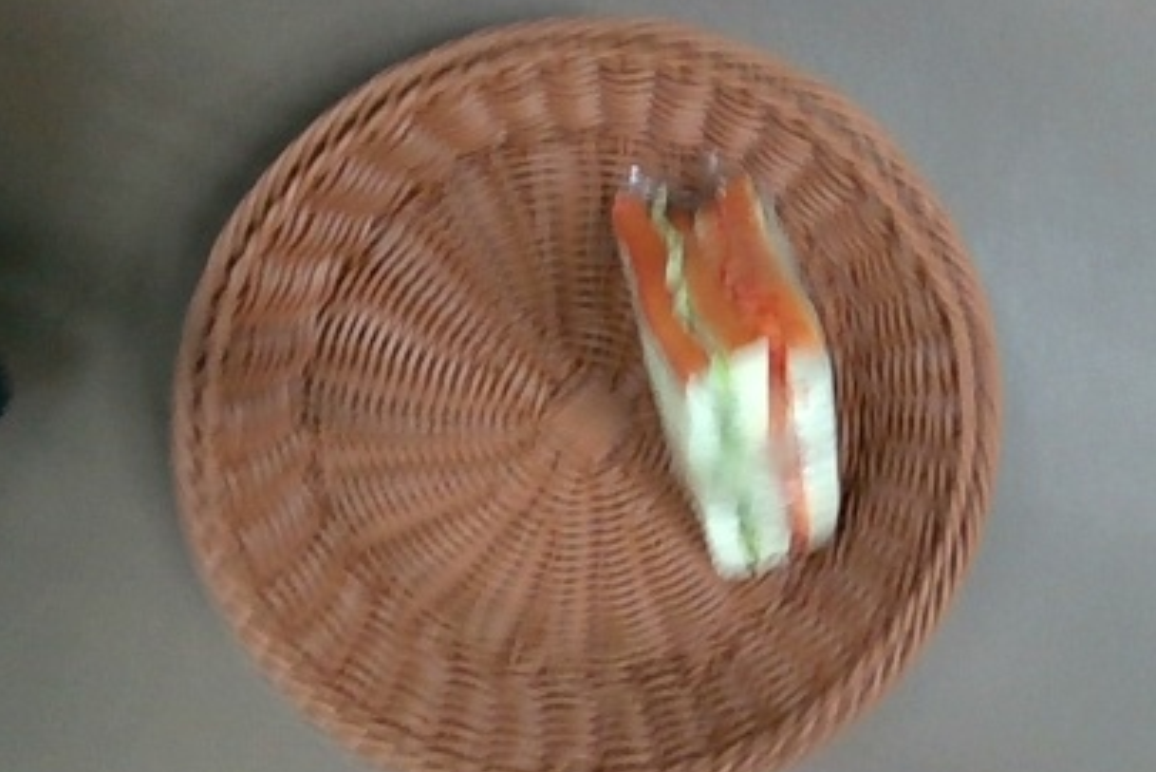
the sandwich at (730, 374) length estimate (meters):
0.140
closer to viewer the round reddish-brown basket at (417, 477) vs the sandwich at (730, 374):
sandwich
